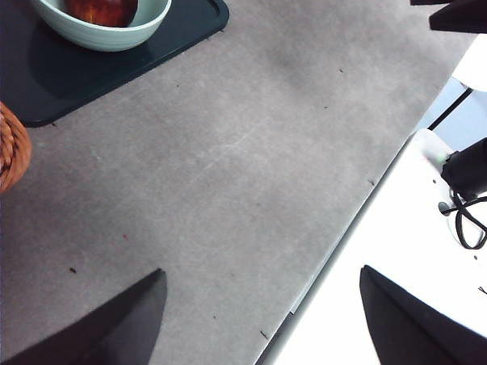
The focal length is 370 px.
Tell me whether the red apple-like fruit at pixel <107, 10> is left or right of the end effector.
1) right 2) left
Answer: 2
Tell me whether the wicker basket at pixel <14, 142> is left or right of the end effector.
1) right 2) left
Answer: 2
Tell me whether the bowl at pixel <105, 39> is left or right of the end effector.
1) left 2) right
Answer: 1
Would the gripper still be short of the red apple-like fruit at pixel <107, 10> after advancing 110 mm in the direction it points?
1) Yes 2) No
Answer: 1
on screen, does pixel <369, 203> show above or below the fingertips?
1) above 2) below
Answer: 1
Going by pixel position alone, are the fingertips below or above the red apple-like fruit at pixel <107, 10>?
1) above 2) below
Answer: 2
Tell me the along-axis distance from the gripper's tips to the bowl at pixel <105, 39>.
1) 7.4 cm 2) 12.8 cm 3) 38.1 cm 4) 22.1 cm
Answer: 4
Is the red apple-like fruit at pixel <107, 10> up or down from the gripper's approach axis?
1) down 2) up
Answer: 2
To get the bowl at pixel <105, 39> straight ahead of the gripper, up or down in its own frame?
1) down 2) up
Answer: 2
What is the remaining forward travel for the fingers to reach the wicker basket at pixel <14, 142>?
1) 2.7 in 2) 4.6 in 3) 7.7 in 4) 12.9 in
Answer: 2
